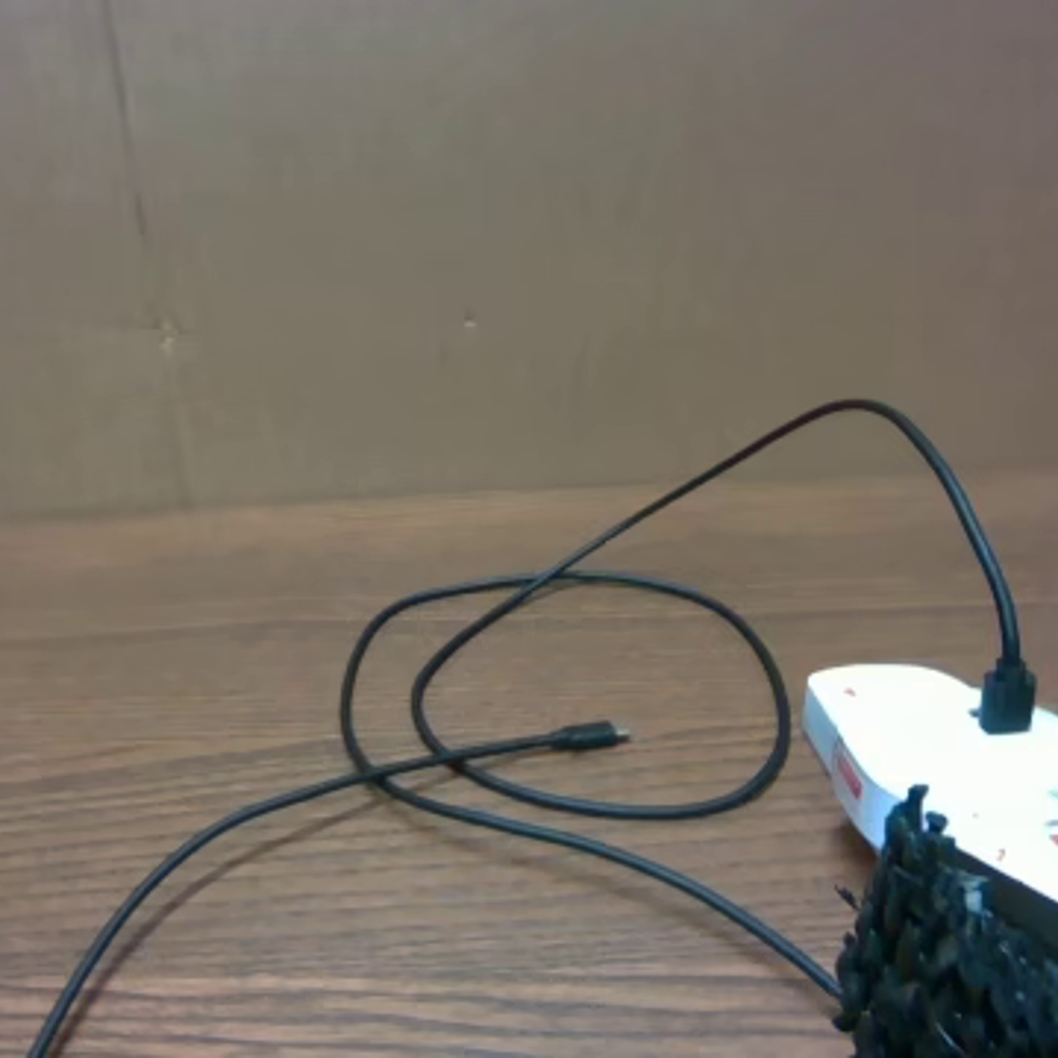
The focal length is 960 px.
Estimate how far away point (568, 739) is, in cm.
39.2
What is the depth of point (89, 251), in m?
0.585
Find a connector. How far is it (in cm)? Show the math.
Position in the image: (1009, 695)
Endpoints: (1003, 732), (1013, 659)
Apparent size = sqrt((1013 - 1003)^2 + (732 - 659)^2) = 74 px
Real size ≈ 2.4 cm
Distance = focal length * real size / apparent size = 960 * 2.4 / 74 = 31.1 cm
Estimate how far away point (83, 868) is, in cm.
35.0
